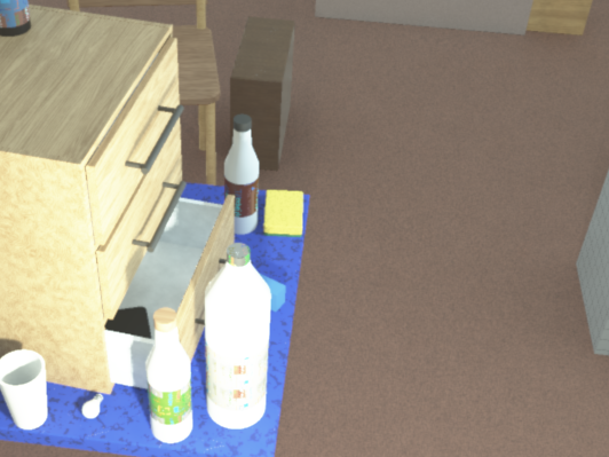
Input: Using depth, how far is point (250, 370) from the sponge near (283, 213), in m?
Output: ~0.48 meters
Input: Tell me which of the sponge near (283, 213) and point (222, 387) is more distant from the lens.
Output: the sponge near (283, 213)
Input: If I drew a straight line from point (88, 102) to point (222, 387), how long would it be, in m?
Output: ~0.43 meters
Input: Find the distance between point (92, 364) and the camera. (Unit: m)
Output: ~1.32 meters
Input: distance from camera to point (244, 258), in m?
Output: ~1.14 meters
Input: What's the camera's distance to point (26, 47), in m?
Output: ~1.27 meters
Input: How far does point (240, 425) lie from the point of view of this shot, in m?
Output: ~1.32 meters
